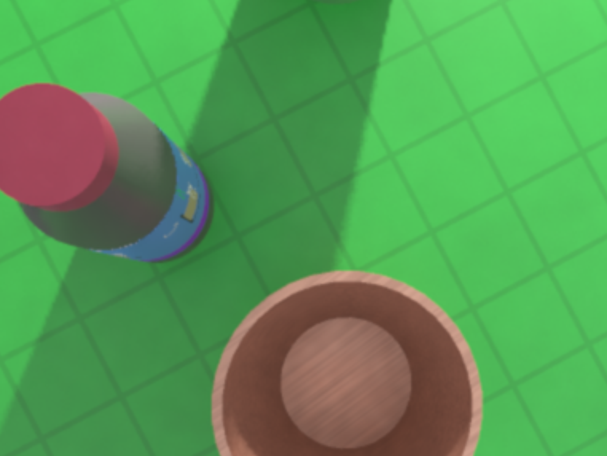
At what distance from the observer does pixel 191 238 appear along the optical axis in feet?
1.05

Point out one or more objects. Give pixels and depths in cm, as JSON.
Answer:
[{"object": "cup", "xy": [346, 400], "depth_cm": 32.9}, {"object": "bottle", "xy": [96, 172], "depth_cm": 21.4}]

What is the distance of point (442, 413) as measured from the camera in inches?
11.12

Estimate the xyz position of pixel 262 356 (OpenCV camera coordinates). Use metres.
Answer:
(-0.014, 0.044, 0.293)

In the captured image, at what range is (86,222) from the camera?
0.24m

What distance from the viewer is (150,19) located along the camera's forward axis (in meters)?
0.35

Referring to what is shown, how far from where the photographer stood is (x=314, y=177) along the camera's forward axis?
342 millimetres

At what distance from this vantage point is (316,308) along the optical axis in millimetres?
298

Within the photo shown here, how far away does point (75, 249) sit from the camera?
13.52 inches

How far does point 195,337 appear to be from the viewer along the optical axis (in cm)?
33.8

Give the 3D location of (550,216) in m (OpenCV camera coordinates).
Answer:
(0.099, -0.005, 0.336)

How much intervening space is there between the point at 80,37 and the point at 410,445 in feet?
0.67
